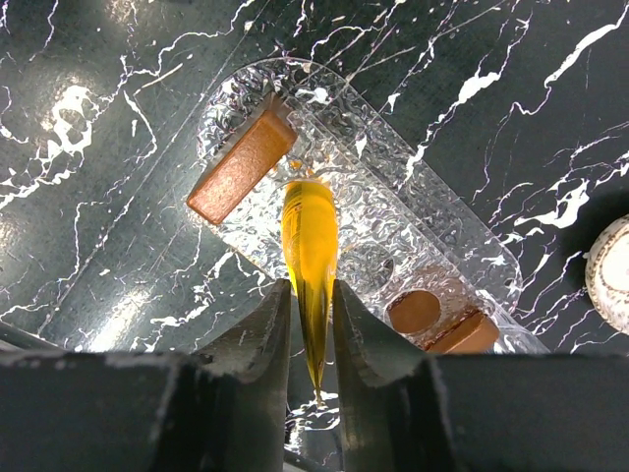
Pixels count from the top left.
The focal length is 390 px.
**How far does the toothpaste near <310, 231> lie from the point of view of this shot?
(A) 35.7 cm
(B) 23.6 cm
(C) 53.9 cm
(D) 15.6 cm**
(D) 15.6 cm

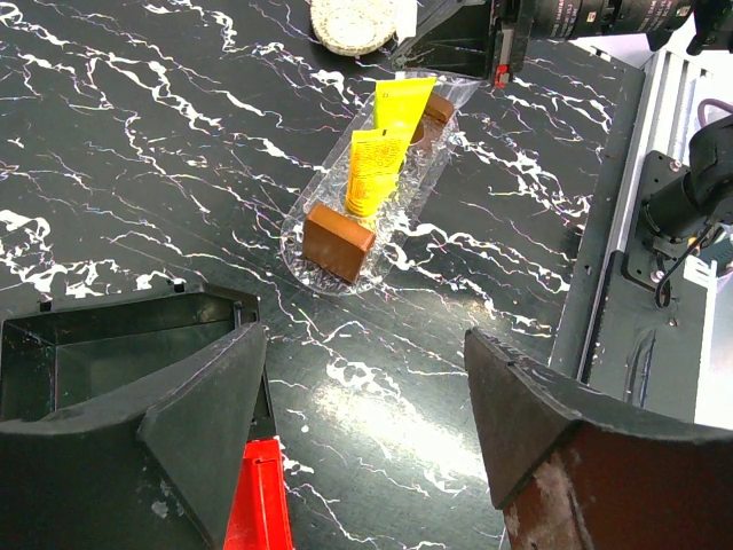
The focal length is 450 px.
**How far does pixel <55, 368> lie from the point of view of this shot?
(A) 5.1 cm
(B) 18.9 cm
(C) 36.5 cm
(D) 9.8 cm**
(C) 36.5 cm

